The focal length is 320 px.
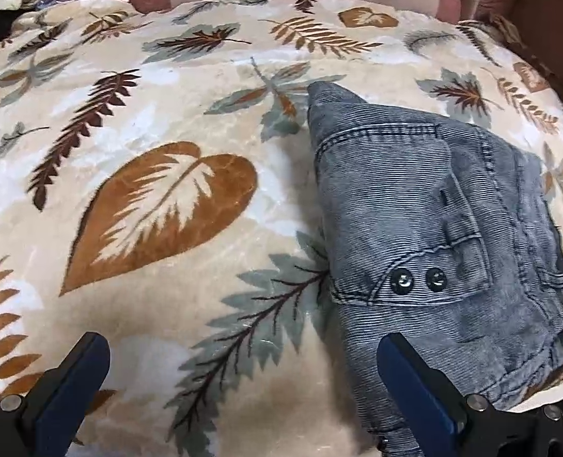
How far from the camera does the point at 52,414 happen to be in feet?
0.180

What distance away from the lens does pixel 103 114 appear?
0.284 m

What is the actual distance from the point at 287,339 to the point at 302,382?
28 mm

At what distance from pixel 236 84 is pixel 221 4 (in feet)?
1.052

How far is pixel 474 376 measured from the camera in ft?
0.436

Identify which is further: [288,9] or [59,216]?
[288,9]

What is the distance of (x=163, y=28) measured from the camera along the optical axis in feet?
1.406

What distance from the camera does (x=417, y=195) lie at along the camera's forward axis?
0.185 metres

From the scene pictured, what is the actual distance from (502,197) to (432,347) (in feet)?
0.420

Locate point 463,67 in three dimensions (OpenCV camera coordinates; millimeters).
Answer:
(316, -271, 421)

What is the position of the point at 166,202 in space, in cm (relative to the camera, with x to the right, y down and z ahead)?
(-8.4, -2.0, 22.2)

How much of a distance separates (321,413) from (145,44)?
50.4 cm

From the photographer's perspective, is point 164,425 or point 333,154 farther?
point 333,154

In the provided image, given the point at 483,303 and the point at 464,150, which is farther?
the point at 464,150

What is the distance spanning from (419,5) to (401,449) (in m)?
0.840

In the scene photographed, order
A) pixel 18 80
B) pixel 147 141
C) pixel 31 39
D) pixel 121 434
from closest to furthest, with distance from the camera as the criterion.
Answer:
pixel 121 434 → pixel 147 141 → pixel 18 80 → pixel 31 39

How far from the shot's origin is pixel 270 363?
0.565ft

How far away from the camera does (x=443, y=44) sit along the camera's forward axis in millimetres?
474

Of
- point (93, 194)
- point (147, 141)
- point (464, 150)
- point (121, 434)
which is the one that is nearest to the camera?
point (121, 434)

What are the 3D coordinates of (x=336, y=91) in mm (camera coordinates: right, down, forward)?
(43, -102, 219)

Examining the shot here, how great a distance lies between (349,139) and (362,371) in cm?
13.8

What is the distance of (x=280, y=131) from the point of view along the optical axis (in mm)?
283

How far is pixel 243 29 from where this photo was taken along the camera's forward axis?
1.374 ft
